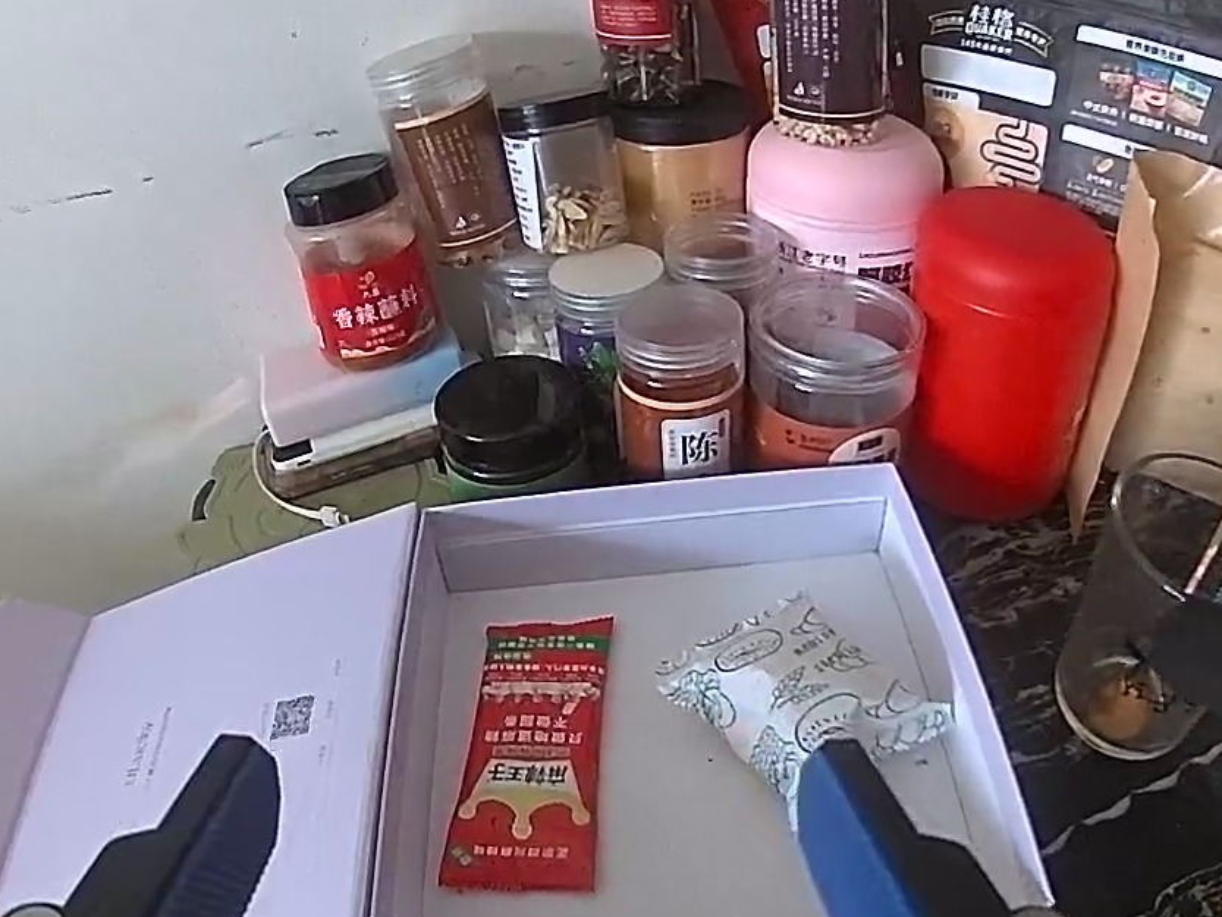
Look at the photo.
Question: distance camera the red packet
(Unit: cm) A rough figure will do.
Answer: Around 37 cm.

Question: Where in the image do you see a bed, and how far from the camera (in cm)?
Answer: Not in frame.

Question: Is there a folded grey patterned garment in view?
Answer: No.

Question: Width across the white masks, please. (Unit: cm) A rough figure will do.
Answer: Not in the image.

Question: Point to the white leaf-print packet, then give the depth in cm.
Answer: <789, 706>, 32 cm

Question: Point to the open white box, then give the depth in cm.
Answer: <973, 713>, 31 cm

